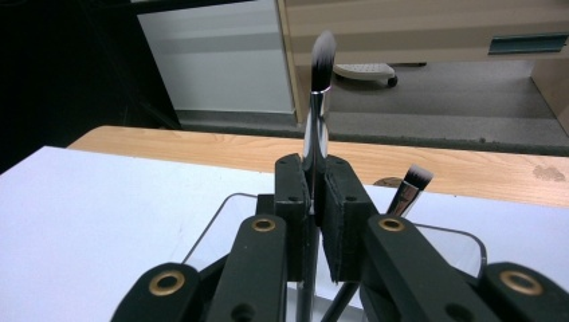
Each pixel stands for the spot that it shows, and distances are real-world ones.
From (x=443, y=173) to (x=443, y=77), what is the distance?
1.681m

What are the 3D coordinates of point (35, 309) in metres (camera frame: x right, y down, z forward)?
(-0.213, 0.127, 0.249)

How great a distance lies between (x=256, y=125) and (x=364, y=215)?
5.162ft

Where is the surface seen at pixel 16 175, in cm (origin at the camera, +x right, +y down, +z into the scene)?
(-39.4, 2.1, 42.8)

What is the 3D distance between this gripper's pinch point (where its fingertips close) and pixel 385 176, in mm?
243

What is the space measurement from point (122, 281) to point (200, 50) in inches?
55.16

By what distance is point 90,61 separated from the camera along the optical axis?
1293mm

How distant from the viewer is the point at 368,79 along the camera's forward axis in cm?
171.4

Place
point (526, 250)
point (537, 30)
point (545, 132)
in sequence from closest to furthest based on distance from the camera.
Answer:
point (526, 250) < point (537, 30) < point (545, 132)

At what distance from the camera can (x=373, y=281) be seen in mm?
70

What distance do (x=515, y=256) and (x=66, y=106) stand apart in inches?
61.09

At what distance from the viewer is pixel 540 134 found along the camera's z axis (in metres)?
1.215

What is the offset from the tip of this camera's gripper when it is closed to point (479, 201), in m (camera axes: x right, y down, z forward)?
(0.167, 0.030, 0.147)

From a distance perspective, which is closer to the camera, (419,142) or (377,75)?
(419,142)

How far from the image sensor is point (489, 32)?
41.61 inches

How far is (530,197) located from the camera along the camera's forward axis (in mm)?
277

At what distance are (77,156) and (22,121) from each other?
3.206 ft

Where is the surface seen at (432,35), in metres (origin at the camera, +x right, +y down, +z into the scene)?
(0.581, -0.489, 1.129)

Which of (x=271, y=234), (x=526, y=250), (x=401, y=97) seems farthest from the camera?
(x=401, y=97)

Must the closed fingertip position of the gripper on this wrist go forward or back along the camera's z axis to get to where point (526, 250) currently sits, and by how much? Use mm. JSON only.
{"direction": "forward", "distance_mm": 107}

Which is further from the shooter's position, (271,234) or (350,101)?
(350,101)

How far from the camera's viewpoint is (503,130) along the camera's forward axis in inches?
50.07

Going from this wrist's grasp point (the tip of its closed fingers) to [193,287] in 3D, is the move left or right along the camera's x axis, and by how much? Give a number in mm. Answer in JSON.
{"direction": "left", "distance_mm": 25}

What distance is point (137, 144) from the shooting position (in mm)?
481

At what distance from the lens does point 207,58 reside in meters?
1.477

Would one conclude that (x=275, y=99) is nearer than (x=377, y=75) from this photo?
Yes

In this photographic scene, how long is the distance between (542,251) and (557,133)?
1376mm
